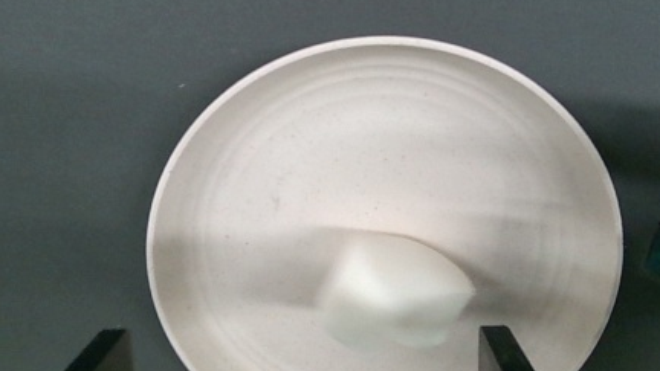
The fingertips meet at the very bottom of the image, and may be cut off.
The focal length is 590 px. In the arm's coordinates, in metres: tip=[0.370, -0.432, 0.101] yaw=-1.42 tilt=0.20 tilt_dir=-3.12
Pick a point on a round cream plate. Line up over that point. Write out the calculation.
Round cream plate: pixel (407, 136)
Going straight down, the gripper lands at: (327, 214)
Error right in the picture ≈ 0.035 m
Error up in the picture ≈ 0.036 m
Picture right, in the arm's axes = (cos(yaw), sin(yaw)) = (cos(-1.42), sin(-1.42)) = (0.150, -0.989)
Picture up, in the arm's axes = (-sin(yaw), cos(yaw)) = (0.989, 0.150)
Move = error right × picture right + error up × picture up = 0.035 × (0.150, -0.989) + 0.036 × (0.989, 0.150) = (0.041, -0.029) m
New position = tip + move = (0.370, -0.432) + (0.041, -0.029) = (0.411, -0.461) m
Distance to move = √(0.041² + (-0.029)²) = 0.050 m
Lined up already (within 0.02 m)? 0.050 ≥ 0.02, so no
